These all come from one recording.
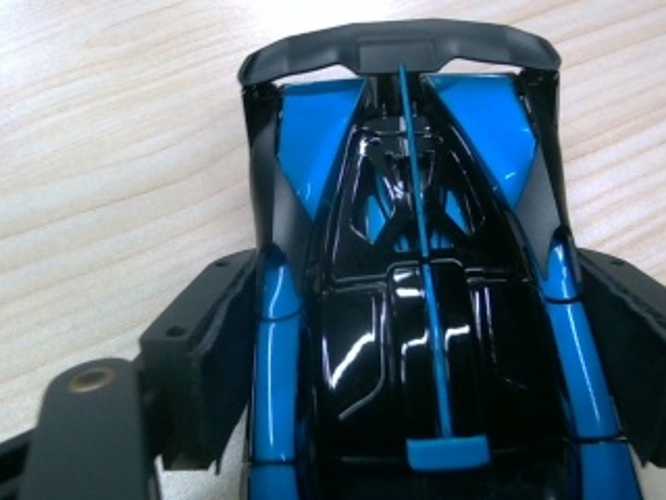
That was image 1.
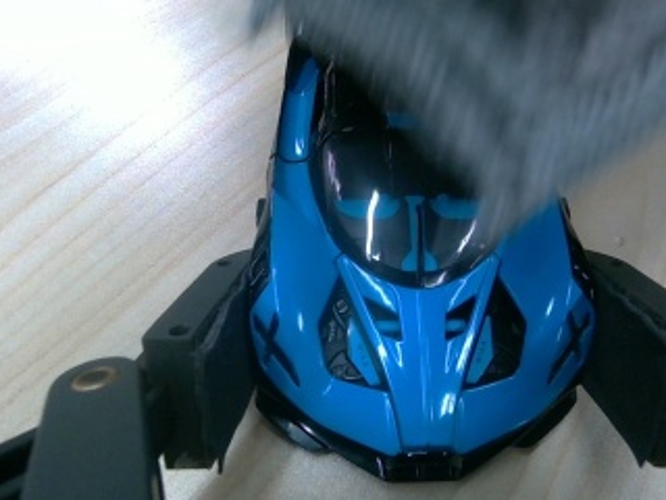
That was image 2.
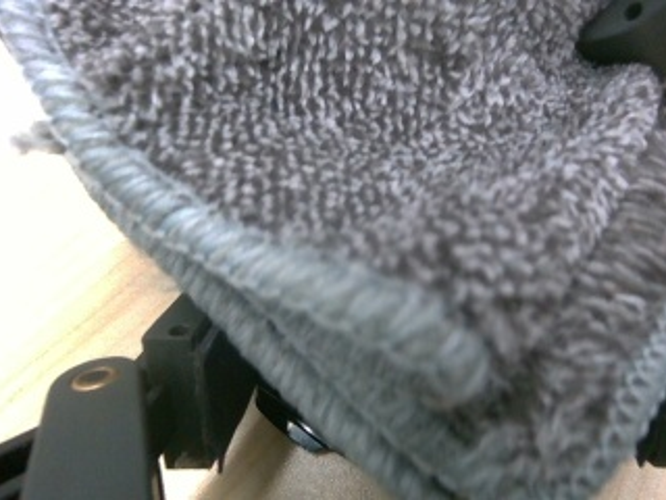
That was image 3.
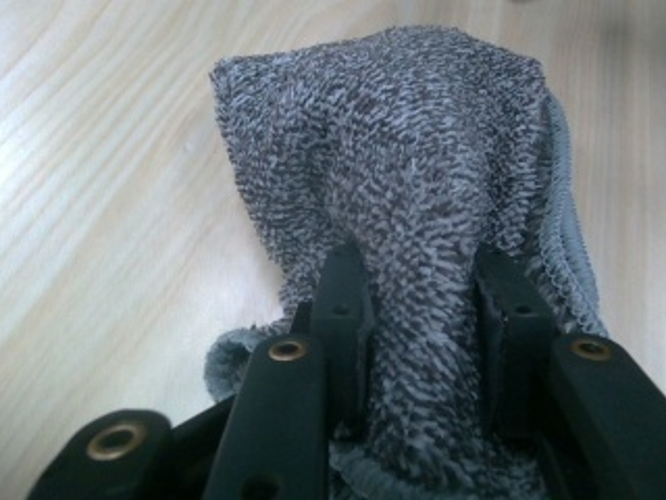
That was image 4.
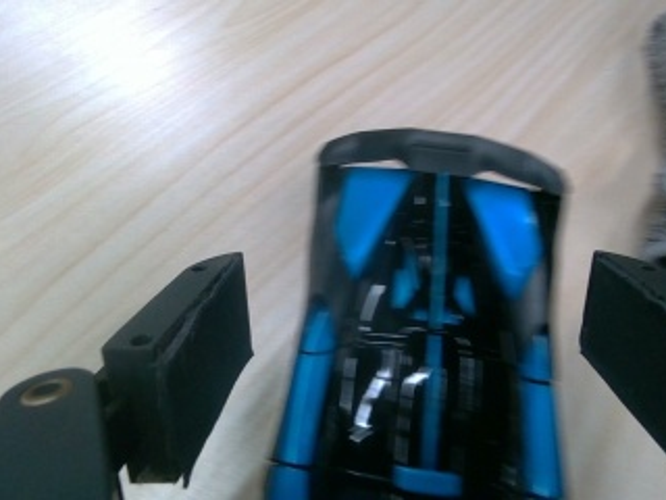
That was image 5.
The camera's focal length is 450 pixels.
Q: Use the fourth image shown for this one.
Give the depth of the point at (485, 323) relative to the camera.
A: 73 mm
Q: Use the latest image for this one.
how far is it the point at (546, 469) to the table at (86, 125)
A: 183 mm
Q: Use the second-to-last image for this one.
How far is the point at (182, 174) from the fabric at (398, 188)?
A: 92 mm
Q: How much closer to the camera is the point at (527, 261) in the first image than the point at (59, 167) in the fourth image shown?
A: 71 mm
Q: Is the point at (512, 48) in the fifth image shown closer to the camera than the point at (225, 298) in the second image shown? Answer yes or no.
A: no
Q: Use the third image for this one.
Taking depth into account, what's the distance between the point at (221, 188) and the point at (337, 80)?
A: 29 mm
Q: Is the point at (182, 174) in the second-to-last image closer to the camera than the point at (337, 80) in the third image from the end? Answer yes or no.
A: no
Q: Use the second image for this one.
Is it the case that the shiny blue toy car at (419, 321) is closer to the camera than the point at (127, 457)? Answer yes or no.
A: no
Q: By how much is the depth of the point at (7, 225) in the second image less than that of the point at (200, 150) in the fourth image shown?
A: 25 mm
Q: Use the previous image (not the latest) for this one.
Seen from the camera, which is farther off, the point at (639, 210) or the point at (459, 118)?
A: the point at (639, 210)
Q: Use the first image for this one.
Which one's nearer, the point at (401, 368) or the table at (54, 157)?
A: the point at (401, 368)
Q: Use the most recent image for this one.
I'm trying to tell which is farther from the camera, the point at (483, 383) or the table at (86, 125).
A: the table at (86, 125)
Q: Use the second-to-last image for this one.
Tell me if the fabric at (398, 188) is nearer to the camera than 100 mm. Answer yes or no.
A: yes
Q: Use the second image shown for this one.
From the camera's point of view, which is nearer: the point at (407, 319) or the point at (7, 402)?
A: the point at (407, 319)
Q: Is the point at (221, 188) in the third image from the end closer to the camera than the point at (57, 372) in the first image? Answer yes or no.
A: yes
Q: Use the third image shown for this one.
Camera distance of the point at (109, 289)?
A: 117 mm
